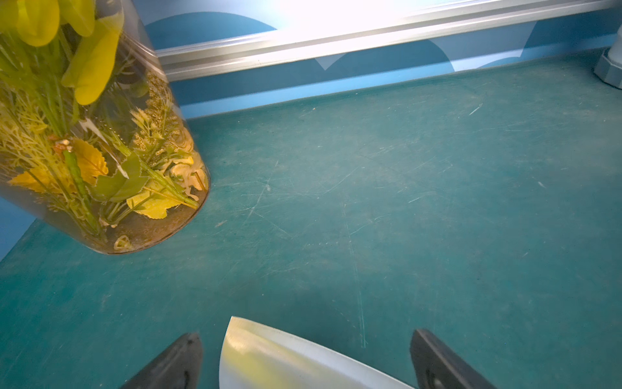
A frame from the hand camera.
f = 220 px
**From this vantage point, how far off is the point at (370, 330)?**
14.3 centimetres.

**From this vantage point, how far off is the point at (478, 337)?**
13.5 centimetres.

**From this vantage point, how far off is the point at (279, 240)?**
18.9 centimetres.

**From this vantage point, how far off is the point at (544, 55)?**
33.5 centimetres.

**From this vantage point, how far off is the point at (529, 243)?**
16.6 centimetres.

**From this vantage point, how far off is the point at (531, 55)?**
33.5 centimetres.

